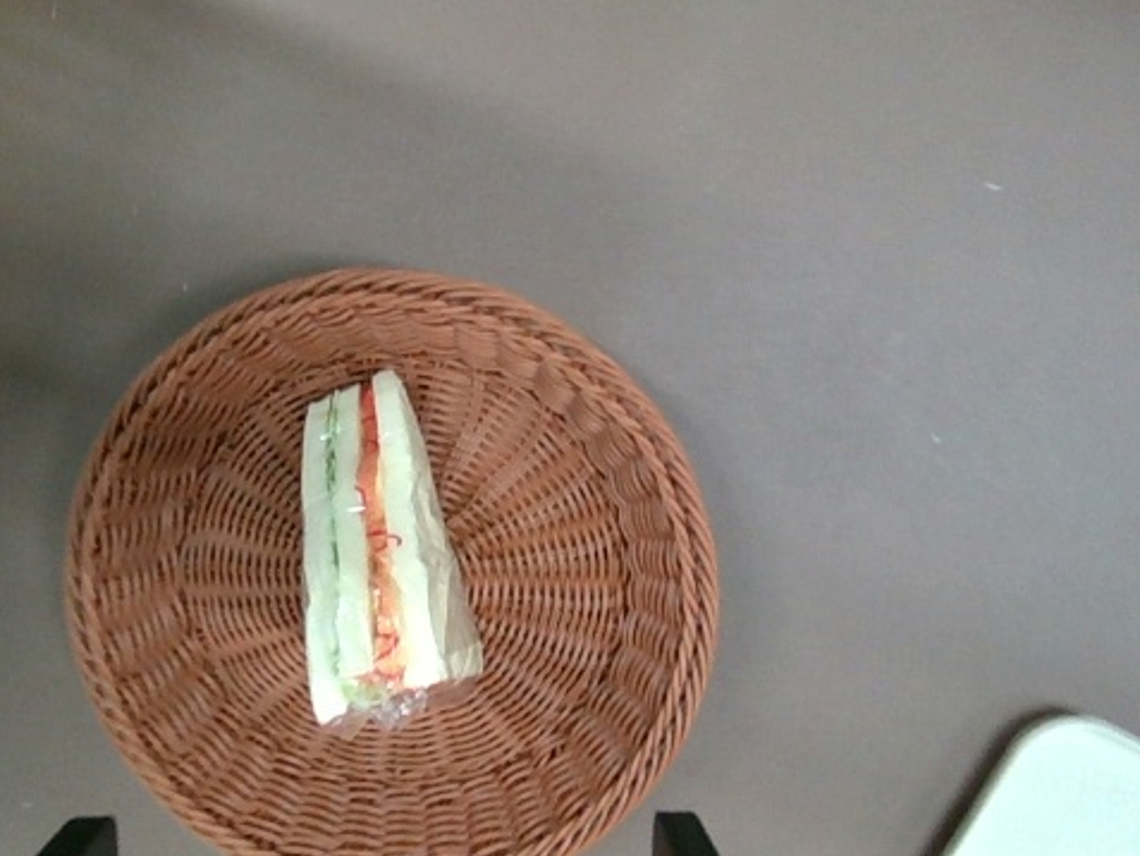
Which has more distance from the camera: the sandwich or the basket?
Options: the sandwich | the basket
Answer: the basket
How wide is the basket, so I know how far to open the claw?
Options: 18.1 cm | 29.0 cm
Answer: 29.0 cm
How far apart, point to point, are the basket at (572, 716) and the sandwich at (374, 555)?
Options: 10.8 cm | 15.8 cm
Answer: 15.8 cm
